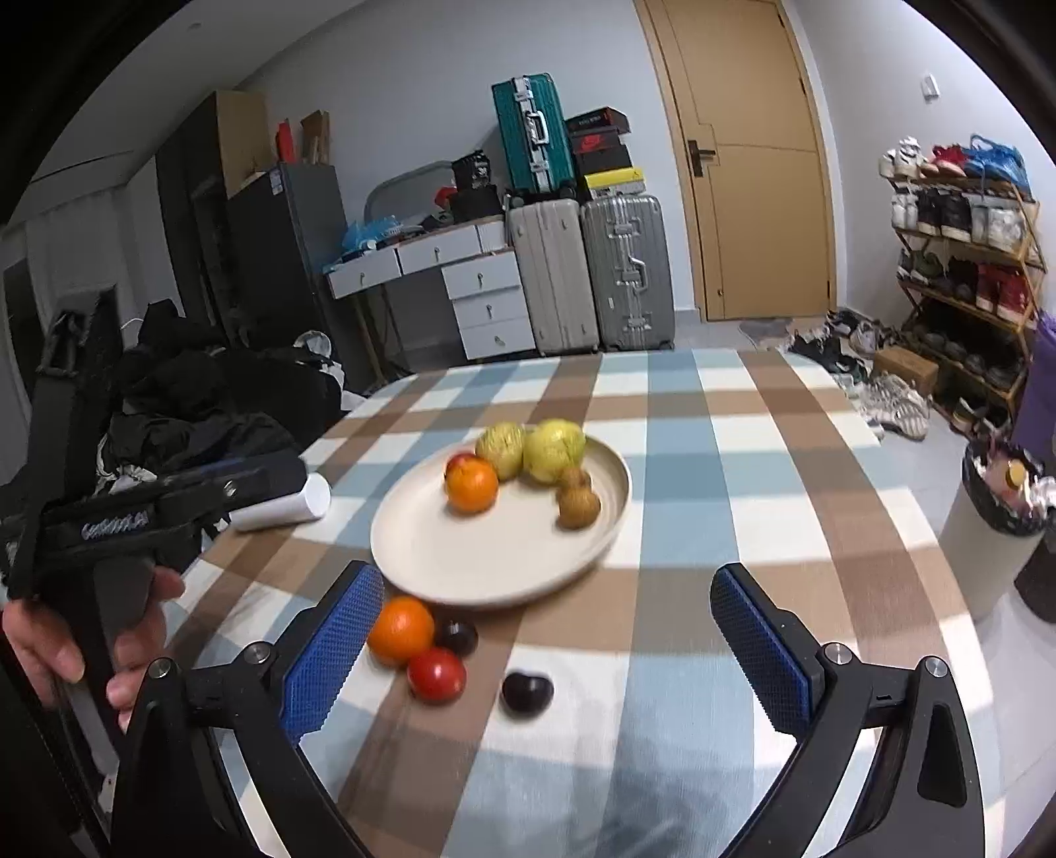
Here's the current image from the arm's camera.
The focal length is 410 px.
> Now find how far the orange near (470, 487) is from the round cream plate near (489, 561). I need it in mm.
Roughly 61 mm.
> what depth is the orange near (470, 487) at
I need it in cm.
Close to 30.5 cm.
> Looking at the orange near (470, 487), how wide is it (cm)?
My estimate is 4.1 cm.
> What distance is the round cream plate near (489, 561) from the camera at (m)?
It's 0.273 m away.
